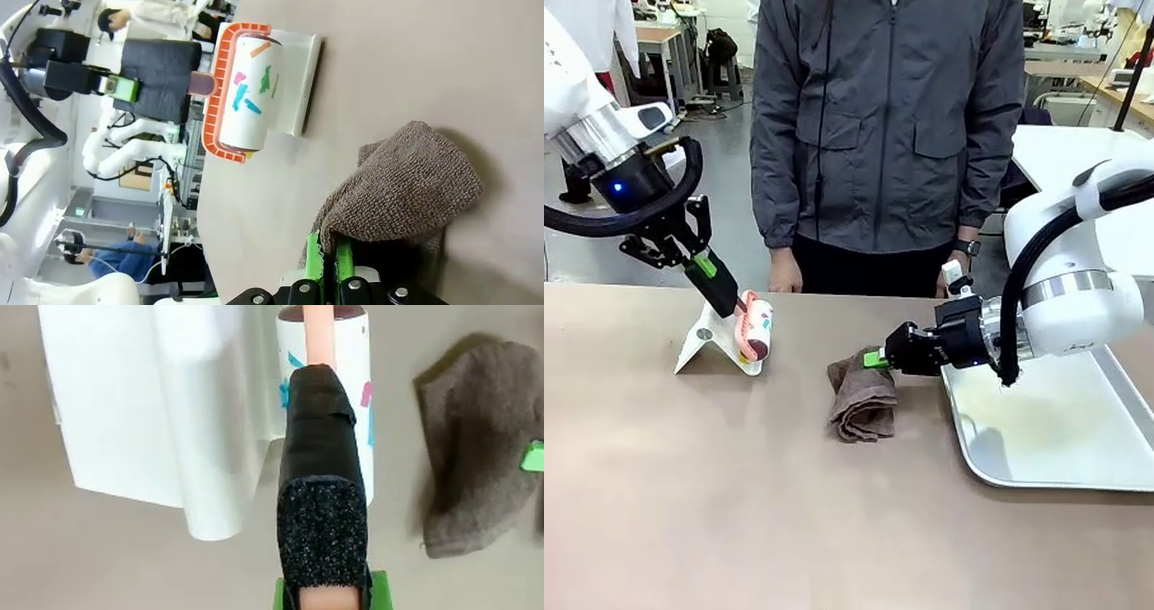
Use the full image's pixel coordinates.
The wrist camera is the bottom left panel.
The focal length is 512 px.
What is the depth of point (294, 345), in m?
0.19
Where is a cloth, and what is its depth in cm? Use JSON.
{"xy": [480, 444], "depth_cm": 37.8}
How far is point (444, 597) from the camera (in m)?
0.49
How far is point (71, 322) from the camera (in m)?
0.21
